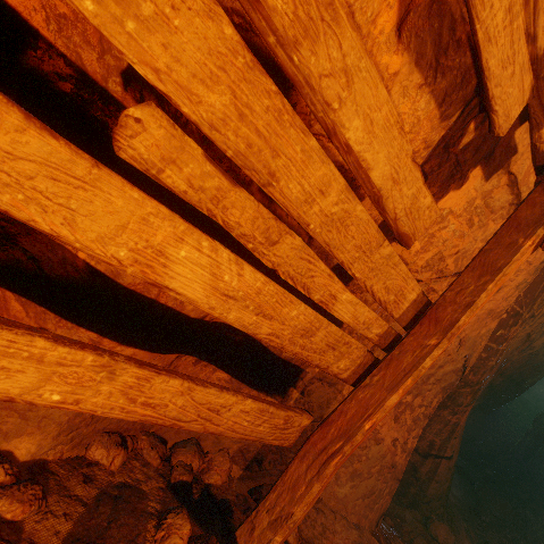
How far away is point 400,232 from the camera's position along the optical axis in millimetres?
1745

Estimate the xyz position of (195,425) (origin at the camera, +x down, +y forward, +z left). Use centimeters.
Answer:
(70, 164, 34)

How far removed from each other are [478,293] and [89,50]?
2.11m

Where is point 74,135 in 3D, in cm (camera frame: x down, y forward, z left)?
(-53, 147, 77)

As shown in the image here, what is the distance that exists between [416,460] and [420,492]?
1.42ft

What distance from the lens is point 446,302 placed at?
207cm

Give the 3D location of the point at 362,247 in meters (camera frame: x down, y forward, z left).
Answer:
(-0.11, 1.67, -0.42)

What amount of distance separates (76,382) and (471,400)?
175 inches

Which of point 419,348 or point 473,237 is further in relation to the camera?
point 473,237

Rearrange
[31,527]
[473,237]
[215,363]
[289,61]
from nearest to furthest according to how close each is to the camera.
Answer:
[289,61]
[31,527]
[215,363]
[473,237]

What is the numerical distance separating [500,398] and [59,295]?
709 cm

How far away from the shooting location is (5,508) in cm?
163

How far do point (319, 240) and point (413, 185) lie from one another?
517 mm

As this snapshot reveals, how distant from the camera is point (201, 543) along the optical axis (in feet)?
6.53

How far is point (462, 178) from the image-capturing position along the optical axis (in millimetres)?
2531

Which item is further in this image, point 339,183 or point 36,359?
point 339,183

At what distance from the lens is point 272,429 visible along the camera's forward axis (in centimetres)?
199

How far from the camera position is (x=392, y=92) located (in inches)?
68.2

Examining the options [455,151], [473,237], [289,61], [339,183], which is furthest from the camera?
[473,237]

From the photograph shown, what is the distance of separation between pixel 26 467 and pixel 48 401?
1137 millimetres

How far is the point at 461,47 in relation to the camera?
1715 millimetres

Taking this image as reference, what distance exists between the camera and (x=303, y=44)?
1.07 meters

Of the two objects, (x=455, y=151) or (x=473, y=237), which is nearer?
(x=455, y=151)
